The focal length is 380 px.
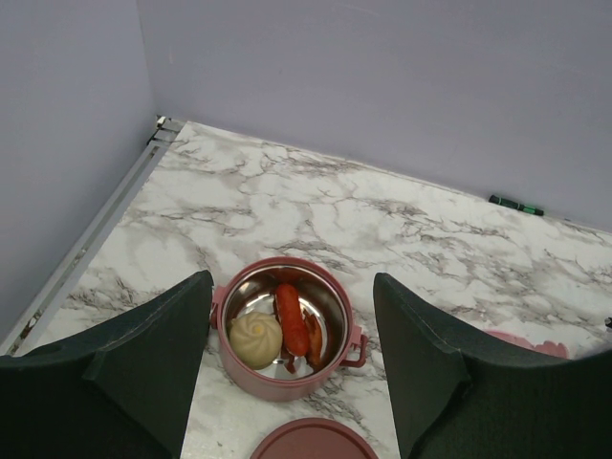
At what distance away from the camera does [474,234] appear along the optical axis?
611mm

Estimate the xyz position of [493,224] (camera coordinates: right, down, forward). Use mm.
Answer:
(314, -17, 634)

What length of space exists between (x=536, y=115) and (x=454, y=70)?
0.146 meters

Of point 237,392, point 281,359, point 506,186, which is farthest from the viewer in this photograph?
point 506,186

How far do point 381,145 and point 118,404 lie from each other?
61.5cm

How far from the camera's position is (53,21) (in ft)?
1.280

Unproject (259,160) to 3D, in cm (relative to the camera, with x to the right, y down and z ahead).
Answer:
(-8.3, -12.4, 62.9)

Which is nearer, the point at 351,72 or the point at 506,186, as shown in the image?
the point at 351,72

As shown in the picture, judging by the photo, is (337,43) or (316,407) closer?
(316,407)

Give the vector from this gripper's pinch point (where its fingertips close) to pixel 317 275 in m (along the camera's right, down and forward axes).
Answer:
(0.017, 0.030, 0.293)

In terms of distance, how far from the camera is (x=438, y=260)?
56.3 centimetres

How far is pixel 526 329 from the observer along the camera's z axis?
0.515 m

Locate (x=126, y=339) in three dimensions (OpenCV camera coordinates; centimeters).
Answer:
(-4.0, 2.3, 8.2)

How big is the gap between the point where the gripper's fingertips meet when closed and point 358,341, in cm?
26.7

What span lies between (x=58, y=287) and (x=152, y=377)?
451 millimetres

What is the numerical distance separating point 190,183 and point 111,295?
205 mm

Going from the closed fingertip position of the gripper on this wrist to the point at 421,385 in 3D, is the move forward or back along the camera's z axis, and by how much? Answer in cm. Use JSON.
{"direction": "back", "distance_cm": 6.0}

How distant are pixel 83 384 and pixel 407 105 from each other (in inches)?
23.40

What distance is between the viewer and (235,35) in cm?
54.7

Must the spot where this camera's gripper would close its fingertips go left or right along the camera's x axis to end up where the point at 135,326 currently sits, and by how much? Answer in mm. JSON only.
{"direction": "left", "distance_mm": 35}

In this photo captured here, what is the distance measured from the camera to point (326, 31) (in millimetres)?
520

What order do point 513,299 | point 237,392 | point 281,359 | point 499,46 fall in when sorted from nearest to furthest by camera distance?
point 237,392 < point 281,359 < point 499,46 < point 513,299

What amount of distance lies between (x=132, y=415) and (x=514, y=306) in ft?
1.864

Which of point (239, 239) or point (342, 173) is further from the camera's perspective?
point (342, 173)

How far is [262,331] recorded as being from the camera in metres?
0.404

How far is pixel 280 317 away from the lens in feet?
1.422

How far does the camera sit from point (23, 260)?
1.389 ft
